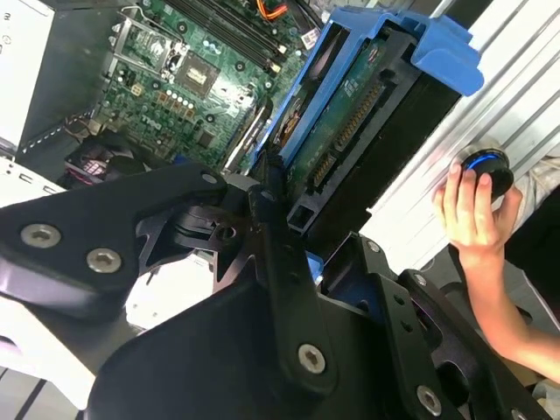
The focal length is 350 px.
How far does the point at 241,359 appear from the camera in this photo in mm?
66

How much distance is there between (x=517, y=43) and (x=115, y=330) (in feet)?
1.66

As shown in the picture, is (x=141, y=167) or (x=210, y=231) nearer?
(x=210, y=231)

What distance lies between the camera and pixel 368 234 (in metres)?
0.55

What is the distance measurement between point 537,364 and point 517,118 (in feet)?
1.47

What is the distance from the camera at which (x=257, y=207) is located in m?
0.10

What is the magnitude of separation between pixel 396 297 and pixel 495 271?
1.740 feet

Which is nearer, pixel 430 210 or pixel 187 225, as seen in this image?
pixel 187 225

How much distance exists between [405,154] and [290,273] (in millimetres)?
56

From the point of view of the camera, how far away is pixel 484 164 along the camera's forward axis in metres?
0.44

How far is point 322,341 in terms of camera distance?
6.8 centimetres

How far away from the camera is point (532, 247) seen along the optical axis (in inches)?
29.85

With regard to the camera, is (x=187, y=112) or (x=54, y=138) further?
(x=187, y=112)

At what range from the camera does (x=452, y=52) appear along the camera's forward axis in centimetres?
9.1

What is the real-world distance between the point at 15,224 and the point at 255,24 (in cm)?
37.1

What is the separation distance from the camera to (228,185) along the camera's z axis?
115mm

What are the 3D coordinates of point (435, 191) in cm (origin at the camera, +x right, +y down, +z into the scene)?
(22.9, -2.5, 50.6)

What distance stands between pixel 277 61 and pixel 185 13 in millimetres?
112

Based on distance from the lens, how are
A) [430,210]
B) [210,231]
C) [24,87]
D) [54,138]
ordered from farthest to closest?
[430,210] → [54,138] → [24,87] → [210,231]

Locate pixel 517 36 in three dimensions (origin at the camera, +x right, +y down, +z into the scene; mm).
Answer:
(277, -200, 398)

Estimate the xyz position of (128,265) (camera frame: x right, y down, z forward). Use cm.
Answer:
(-3.0, 1.1, 6.8)

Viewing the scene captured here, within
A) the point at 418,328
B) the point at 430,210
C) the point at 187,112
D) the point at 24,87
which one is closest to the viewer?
the point at 418,328

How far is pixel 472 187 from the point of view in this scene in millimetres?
438
